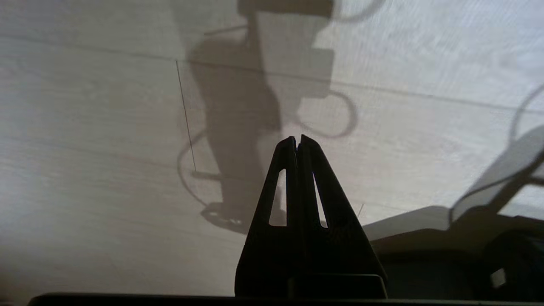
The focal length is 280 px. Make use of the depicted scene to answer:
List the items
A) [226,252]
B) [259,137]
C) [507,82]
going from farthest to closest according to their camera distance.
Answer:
[226,252]
[259,137]
[507,82]

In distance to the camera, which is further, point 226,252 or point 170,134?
point 226,252

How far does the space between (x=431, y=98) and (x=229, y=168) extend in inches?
11.61

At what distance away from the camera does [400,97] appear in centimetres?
31.9

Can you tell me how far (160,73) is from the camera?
0.356 metres

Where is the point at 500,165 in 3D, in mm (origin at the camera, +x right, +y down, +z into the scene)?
(291, 13, 352)

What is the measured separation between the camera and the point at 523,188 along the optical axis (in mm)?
368

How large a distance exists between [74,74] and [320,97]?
13.43 inches

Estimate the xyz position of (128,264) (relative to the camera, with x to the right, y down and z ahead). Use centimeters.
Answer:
(-41.6, 31.4, 78.5)

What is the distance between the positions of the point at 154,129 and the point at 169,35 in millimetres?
155

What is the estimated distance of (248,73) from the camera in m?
0.334

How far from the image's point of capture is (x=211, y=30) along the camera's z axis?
0.309 m

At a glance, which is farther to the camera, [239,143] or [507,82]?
[239,143]

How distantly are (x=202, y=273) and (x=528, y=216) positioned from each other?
684mm

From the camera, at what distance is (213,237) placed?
59.5cm

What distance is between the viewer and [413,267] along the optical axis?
46.4 centimetres

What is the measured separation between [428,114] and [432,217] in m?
0.194

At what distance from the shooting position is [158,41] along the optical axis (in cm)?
32.9

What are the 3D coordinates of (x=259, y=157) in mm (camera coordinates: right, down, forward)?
(-21, 3, 418)

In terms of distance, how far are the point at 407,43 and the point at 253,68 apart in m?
0.168

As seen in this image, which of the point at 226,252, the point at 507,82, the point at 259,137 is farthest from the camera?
the point at 226,252

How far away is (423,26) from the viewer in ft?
0.879

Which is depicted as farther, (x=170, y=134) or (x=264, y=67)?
(x=170, y=134)
